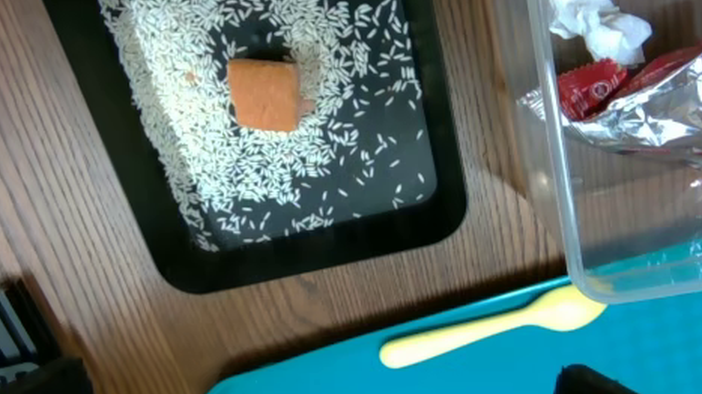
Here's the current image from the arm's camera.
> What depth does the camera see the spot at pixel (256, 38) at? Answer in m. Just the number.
0.28
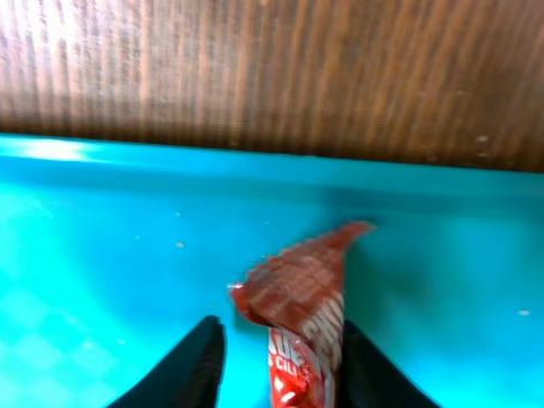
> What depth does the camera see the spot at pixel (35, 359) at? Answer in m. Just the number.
0.12
